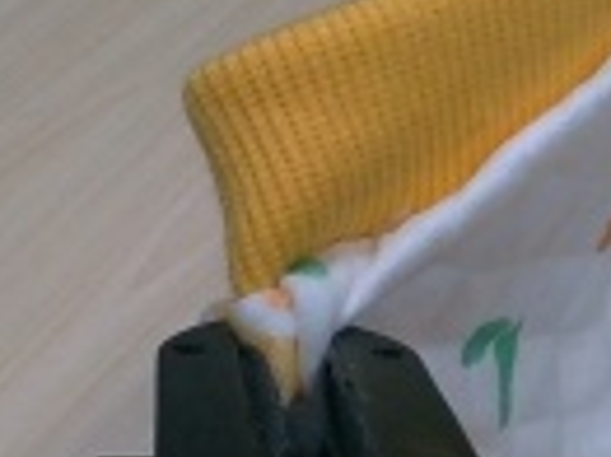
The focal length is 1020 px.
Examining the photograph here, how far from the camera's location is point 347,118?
0.326 ft

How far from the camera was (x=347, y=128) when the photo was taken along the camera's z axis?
0.099 meters

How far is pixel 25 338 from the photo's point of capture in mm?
277

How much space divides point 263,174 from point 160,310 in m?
0.189

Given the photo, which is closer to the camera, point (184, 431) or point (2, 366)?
point (184, 431)

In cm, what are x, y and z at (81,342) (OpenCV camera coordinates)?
(-6.3, 3.2, 27.5)

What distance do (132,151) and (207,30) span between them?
5.5 centimetres

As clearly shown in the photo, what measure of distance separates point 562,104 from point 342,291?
0.030m

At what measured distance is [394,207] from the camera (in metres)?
0.109

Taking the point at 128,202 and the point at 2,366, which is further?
the point at 128,202

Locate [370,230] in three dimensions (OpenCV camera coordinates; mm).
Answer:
(7, 1, 109)

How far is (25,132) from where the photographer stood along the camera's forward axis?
1.056ft

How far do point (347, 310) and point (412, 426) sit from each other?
22 mm

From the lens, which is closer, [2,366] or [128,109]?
[2,366]

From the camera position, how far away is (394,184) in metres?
0.106

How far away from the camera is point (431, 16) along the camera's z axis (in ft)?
0.324

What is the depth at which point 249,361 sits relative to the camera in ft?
0.333

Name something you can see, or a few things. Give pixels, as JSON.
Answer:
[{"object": "ribbed band", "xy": [445, 81]}]
